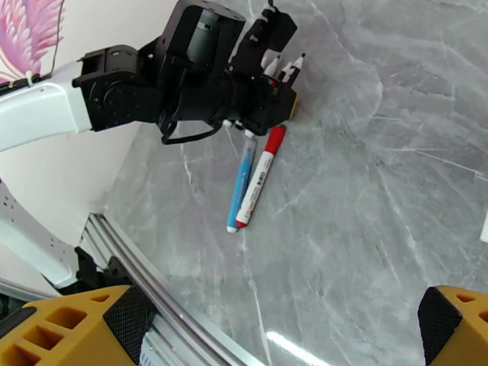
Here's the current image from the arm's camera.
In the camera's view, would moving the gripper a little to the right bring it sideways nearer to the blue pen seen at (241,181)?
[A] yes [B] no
B

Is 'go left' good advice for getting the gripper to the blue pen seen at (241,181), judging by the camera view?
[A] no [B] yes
B

